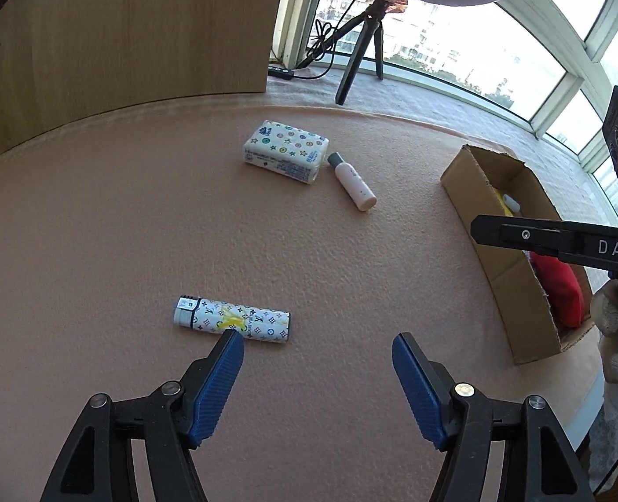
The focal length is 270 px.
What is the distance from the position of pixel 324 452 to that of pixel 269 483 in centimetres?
4.7

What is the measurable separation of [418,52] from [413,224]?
51.5cm

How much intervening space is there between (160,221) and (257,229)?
0.093m

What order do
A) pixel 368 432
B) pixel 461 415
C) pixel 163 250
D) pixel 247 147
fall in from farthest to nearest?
pixel 247 147 → pixel 163 250 → pixel 368 432 → pixel 461 415

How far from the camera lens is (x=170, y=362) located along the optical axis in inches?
6.60

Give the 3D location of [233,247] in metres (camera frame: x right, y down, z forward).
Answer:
(-0.064, -0.004, 0.224)

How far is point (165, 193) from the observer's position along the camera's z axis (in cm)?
23.9

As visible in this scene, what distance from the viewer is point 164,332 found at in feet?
0.582

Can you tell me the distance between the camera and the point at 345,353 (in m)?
0.196

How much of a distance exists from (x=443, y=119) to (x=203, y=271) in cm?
52.4

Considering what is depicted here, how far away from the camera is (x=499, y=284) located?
243 mm

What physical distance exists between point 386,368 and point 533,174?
387 millimetres

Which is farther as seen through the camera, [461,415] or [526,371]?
[526,371]

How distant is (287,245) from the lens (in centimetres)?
23.5

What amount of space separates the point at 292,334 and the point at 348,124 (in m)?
0.295

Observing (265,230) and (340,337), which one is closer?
(340,337)

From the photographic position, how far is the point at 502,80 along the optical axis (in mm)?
539

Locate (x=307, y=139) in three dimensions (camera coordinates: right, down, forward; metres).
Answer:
(-0.002, -0.117, 0.268)

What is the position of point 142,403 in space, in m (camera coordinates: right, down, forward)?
(-0.055, 0.049, 0.066)

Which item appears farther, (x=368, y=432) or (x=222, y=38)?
(x=222, y=38)

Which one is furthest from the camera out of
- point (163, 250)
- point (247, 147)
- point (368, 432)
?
point (247, 147)

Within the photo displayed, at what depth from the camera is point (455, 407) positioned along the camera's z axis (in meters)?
0.062

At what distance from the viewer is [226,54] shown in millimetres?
300
